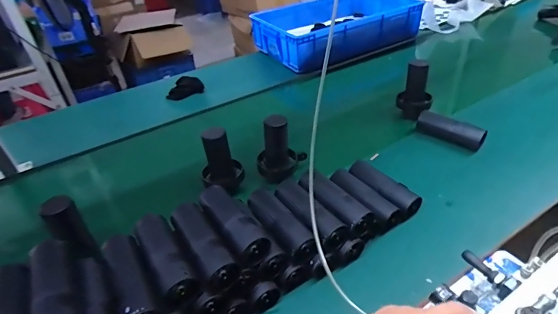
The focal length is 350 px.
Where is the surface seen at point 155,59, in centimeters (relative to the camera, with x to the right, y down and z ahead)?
(-90.5, -71.7, 257.5)

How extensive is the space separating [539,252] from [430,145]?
1.574 ft

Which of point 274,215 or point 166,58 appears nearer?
point 274,215

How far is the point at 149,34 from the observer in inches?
97.08

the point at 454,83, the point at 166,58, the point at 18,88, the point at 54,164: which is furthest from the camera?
the point at 166,58

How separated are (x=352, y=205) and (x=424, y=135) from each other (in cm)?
43.0

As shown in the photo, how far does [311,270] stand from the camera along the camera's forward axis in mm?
631

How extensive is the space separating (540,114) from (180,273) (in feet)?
3.447

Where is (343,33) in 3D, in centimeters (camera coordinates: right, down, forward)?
(25.0, -47.6, 135.6)

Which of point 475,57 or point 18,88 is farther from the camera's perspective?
point 475,57

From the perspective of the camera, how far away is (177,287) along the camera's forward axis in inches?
19.57

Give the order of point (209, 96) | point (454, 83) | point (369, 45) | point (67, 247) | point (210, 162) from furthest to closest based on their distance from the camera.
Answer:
point (454, 83) → point (369, 45) → point (209, 96) → point (210, 162) → point (67, 247)

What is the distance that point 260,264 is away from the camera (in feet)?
1.850

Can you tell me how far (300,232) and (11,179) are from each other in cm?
85.3

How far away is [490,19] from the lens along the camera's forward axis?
1.765 meters

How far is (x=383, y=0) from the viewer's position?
170.7 centimetres

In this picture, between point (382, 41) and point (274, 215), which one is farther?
point (382, 41)

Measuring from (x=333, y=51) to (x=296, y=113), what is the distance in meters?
0.391

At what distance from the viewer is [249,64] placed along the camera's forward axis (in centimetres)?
144.5

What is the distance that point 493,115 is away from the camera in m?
1.048

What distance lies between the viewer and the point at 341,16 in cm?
173.6

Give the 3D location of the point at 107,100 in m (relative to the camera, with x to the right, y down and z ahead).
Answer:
(-0.629, -0.206, 1.286)

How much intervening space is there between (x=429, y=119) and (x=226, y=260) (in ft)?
2.219
